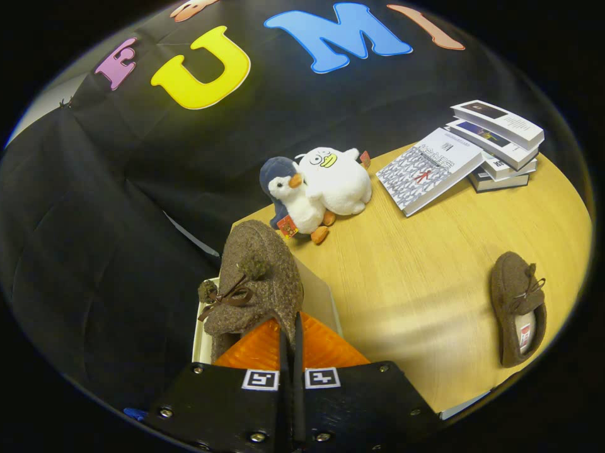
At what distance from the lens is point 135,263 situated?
23.86 inches

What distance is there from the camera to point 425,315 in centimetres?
27.7

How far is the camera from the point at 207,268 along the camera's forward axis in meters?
0.92

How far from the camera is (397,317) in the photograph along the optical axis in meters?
0.30

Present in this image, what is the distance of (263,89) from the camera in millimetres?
447

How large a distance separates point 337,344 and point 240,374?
0.179 feet

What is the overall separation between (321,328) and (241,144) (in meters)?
0.64

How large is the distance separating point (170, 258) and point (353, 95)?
977 millimetres

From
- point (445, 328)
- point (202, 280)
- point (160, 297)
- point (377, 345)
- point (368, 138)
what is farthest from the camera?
point (202, 280)

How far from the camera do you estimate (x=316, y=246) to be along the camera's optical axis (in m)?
0.51

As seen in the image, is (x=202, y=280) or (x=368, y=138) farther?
(x=202, y=280)

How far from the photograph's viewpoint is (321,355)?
0.270 ft

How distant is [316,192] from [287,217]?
93mm

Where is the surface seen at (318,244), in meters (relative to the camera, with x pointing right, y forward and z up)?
(0.040, 0.513, -0.051)

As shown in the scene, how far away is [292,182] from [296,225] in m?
0.12

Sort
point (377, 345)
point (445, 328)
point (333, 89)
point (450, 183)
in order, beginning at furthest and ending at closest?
point (333, 89) > point (450, 183) > point (377, 345) > point (445, 328)

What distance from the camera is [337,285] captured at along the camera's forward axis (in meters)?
0.41

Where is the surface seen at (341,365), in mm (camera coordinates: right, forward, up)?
(19, 73, -72)

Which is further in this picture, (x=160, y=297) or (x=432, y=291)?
(x=160, y=297)

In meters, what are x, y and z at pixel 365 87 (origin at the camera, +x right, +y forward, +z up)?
(0.180, 0.427, 0.446)

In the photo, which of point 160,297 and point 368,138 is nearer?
point 368,138

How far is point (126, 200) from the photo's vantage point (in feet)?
2.04

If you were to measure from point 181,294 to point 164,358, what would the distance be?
36.2cm
